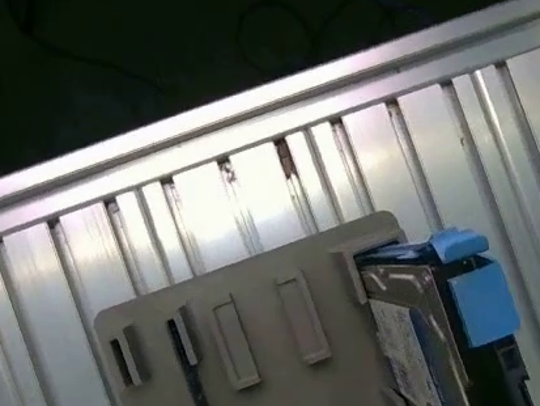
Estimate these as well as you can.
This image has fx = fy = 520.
What's the depth to point x=47, y=256? Give it in m. Number only. 0.341
Less than 0.65 m from the camera: is that where point x=137, y=393 is? Yes
I'd like the distance from the camera to point x=59, y=292. Give it in m. Number only. 0.338
How much distance lies between point x=51, y=292 and point x=59, y=292, point to point? Give it in m. Number only. 0.005
what is distance between point x=130, y=385 and point x=298, y=383
Give it in m. Number only. 0.109
From point x=137, y=393, how far is point x=47, y=256? Give it in m. Number only. 0.109
How far off is point x=130, y=385 from whoever took this picture? Give it in m. Number only. 0.325
